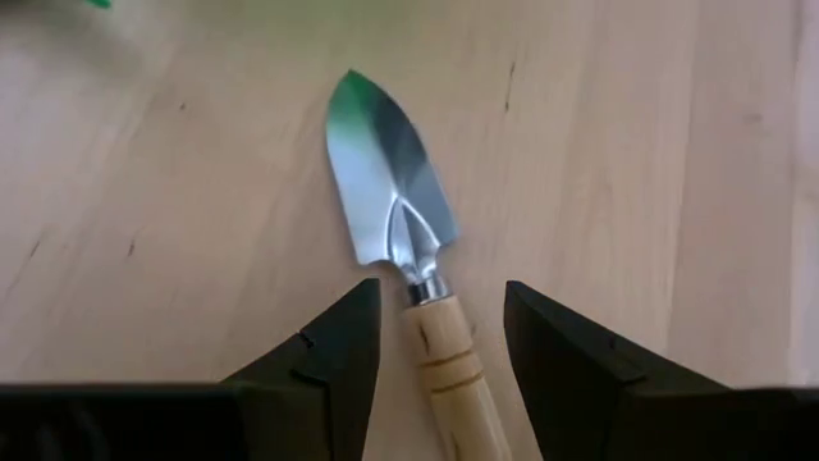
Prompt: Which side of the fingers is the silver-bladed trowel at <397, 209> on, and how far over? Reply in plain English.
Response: In the left-right direction, the silver-bladed trowel at <397, 209> is displaced from the claw by 14 mm to the left.

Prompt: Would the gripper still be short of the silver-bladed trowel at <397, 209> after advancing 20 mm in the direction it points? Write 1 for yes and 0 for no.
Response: 1

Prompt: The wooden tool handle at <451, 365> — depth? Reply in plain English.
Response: The camera depth at the wooden tool handle at <451, 365> is 123 mm.

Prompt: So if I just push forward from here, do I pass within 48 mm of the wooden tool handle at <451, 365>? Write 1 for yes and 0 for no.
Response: 1

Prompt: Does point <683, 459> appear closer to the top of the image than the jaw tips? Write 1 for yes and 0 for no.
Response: 0.

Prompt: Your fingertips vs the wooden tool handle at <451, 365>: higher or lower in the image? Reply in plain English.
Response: In the image, the fingertips appear higher than the wooden tool handle at <451, 365>.

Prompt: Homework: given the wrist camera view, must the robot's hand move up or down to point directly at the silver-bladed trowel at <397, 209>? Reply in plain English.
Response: Seen from the hand camera, aiming at the silver-bladed trowel at <397, 209> calls for a shift up.

